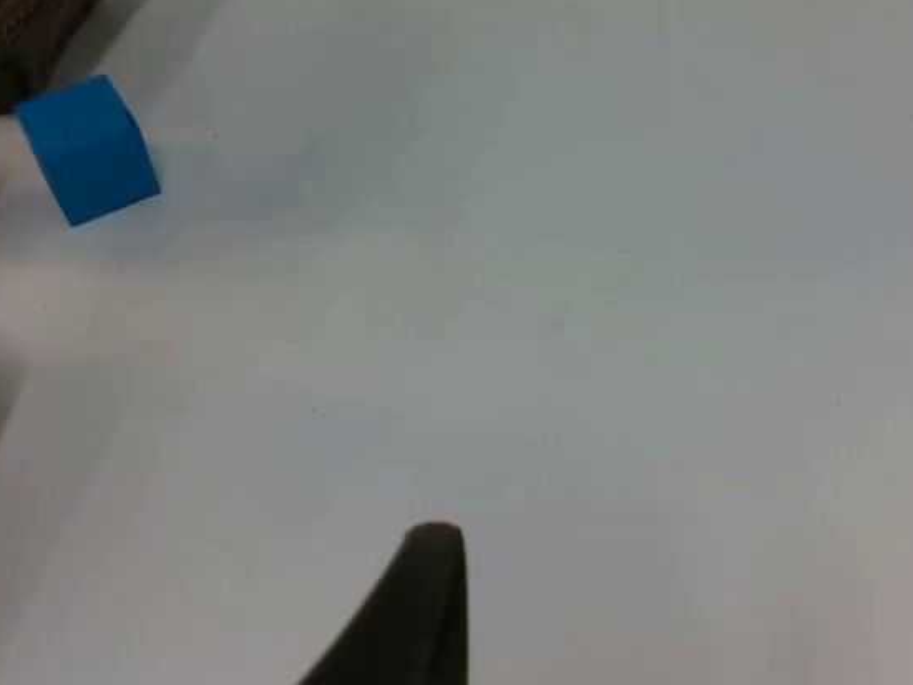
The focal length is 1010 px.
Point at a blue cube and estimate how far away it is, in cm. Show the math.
Pixel: (90, 150)
Edge pixels: (64, 88), (114, 211)
Apparent size = √((114 - 64)² + (211 - 88)²) = 133 px
True size ≈ 6.7 cm
Depth = focal length × true size / apparent size = 1010 × 6.7 / 133 = 50.9 cm
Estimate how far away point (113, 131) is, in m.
0.511
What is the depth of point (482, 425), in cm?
45.4
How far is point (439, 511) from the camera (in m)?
0.426
